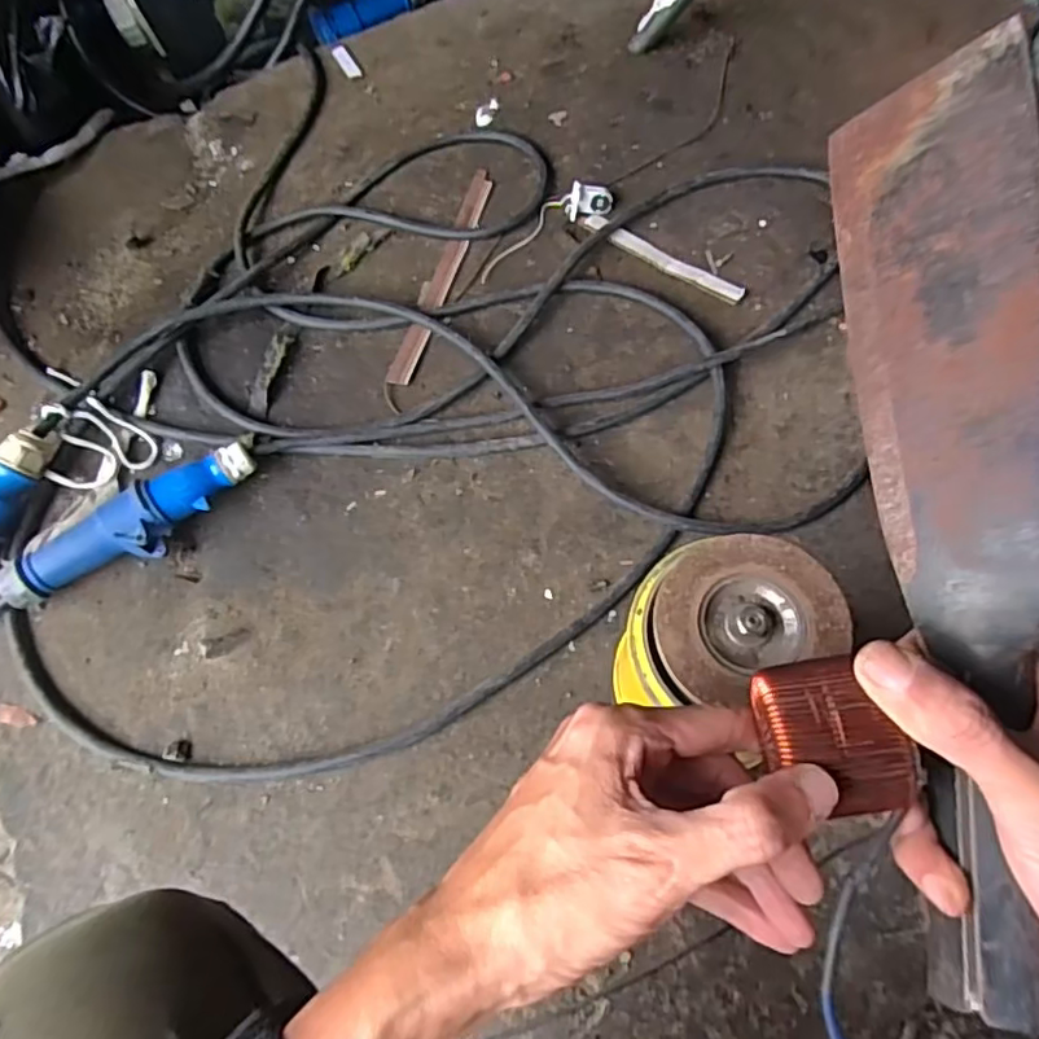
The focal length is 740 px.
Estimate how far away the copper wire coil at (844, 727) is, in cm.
23.3
